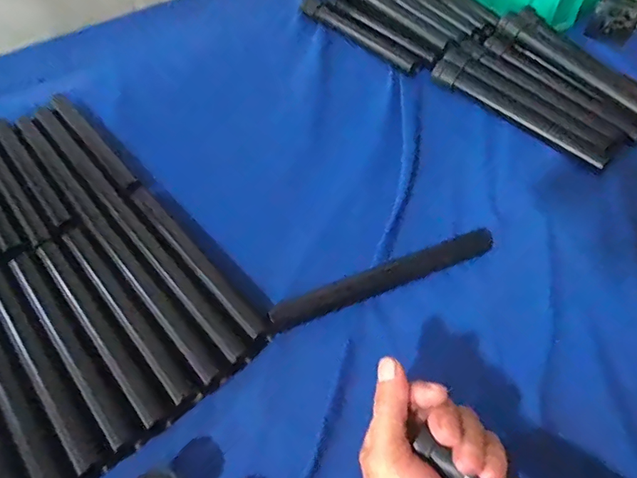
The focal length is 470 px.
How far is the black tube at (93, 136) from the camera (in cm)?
56.0
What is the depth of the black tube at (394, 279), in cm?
43.8
